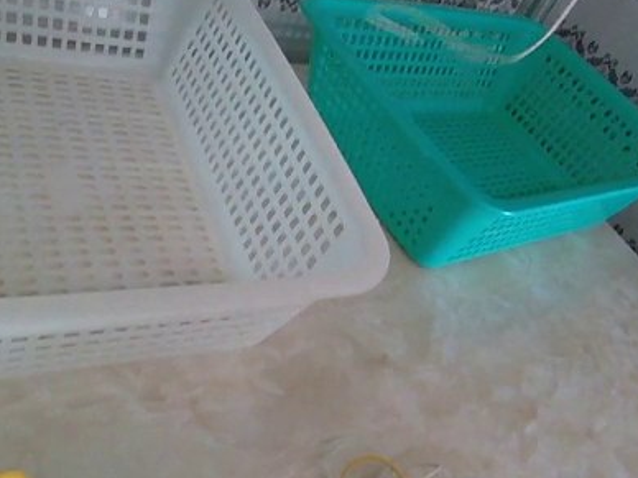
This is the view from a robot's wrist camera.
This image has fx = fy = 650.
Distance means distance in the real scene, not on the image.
Point column 400, row 68 and point column 124, row 255: distance?

Around 14.1 inches.

Identify whichever of point column 293, row 10 and point column 124, row 255 lies farther from the camera.

Point column 293, row 10.

how much further back is point column 152, row 25 compared to point column 283, row 299

Around 9.3 inches.

How far would I have to move to get from point column 283, row 299 to point column 293, row 10 in a straight line?

Around 18.2 inches.

What's the depth to point column 173, row 283?

Around 15.8 inches.

